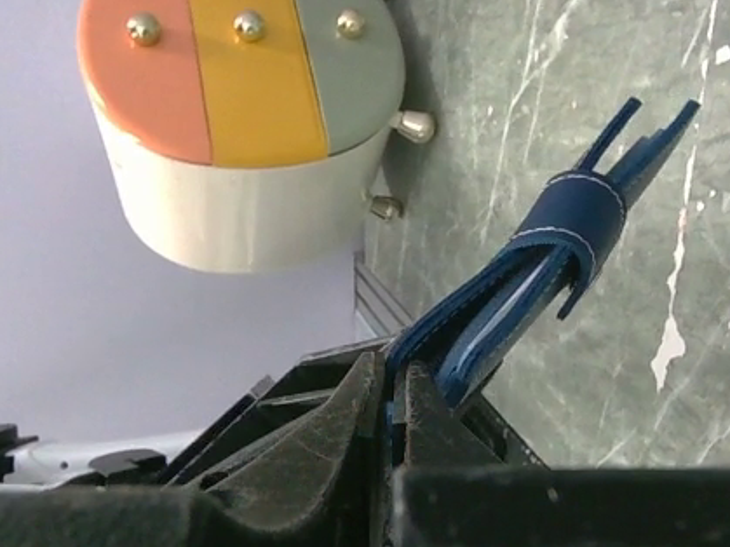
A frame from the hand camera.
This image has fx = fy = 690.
Could you tell me how far apart pixel column 190, row 75 and pixel column 6, row 483 really are? Report lengths in mm. A rough figure will do. Just the number.
292

Could you tell me how far apart pixel column 638, row 330 and pixel column 243, row 115 really are? Report lengths in mm. A rough figure will do. Just the number.
307

Could you tell me how far apart pixel column 291, row 248 and pixel column 504, row 377 really are? Report lengths in mm. A rough figure will do. Just the number.
214

camera distance: pixel column 190, row 75 less than pixel column 638, row 330? Return a boolean.
false

what is distance of pixel column 243, row 115 to the camera
Report lengths in mm. A rough figure will do. Just the number.
490

Pixel column 621, row 74 or pixel column 291, row 248: which one is farther away from the camera?
pixel column 291, row 248

What is the distance between the camera and pixel column 6, row 483? Report lengths in mm. A rough figure will do. Just the number.
431

How far away from the viewer does pixel column 504, row 377 sit? Report lengths in mm. A rough figure will do. Just the number.
476

